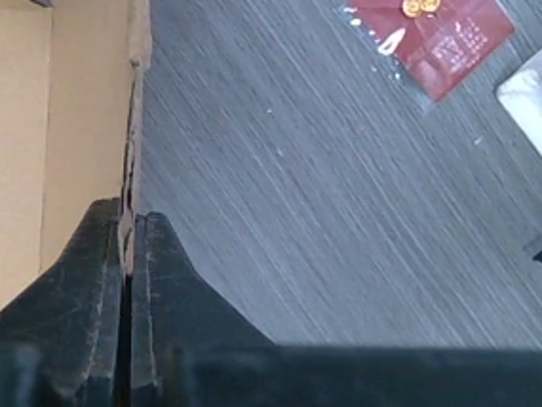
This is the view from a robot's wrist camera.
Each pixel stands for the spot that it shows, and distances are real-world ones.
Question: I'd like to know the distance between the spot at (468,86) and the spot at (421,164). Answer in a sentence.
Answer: The estimated distance from the spot at (421,164) to the spot at (468,86) is 4.7 centimetres.

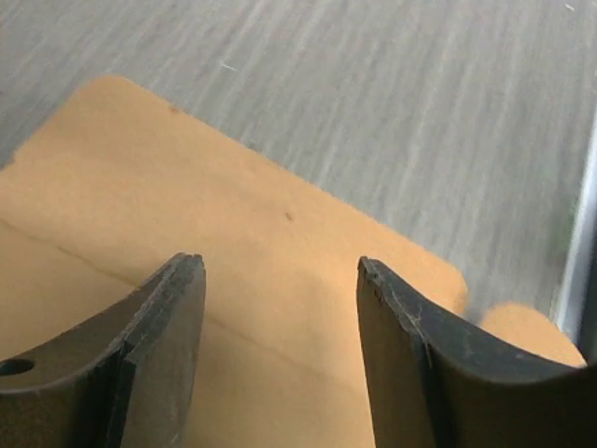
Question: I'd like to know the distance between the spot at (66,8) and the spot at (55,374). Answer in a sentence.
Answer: The estimated distance from the spot at (55,374) to the spot at (66,8) is 22.0 centimetres.

